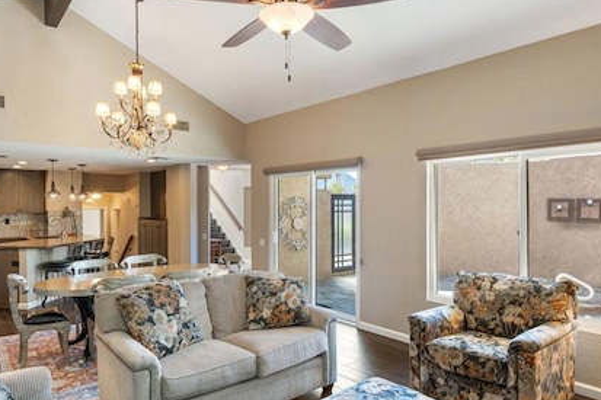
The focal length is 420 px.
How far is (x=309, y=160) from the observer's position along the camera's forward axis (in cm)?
588

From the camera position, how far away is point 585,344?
3.43 metres

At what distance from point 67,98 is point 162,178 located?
3254 mm

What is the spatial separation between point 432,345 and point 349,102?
129 inches

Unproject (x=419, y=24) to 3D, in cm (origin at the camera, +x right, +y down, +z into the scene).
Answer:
(108, -160, 395)

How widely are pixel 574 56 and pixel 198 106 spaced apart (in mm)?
4704

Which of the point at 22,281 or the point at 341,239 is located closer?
the point at 22,281

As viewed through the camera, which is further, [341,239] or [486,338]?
[341,239]

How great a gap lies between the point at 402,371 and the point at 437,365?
0.82 metres

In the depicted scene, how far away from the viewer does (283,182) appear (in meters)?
6.46

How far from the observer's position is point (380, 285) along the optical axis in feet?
16.3

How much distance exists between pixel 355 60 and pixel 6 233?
7988 millimetres

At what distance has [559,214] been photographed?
12.5ft

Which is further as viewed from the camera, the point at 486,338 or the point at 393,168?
the point at 393,168

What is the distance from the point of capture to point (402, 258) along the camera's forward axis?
4759 millimetres

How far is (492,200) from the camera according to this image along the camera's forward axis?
4280 mm

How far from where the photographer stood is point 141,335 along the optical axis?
2.65 meters

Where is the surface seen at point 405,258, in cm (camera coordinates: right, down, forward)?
(118, 67, 473)

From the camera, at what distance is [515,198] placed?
404cm

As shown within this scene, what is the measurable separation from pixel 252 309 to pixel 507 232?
259 cm

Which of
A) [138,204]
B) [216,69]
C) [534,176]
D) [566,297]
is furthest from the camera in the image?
[138,204]

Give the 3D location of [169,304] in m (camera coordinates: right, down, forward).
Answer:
(-0.94, 0.75, 2.89)

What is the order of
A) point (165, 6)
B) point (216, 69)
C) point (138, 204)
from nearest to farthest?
point (165, 6) < point (216, 69) < point (138, 204)
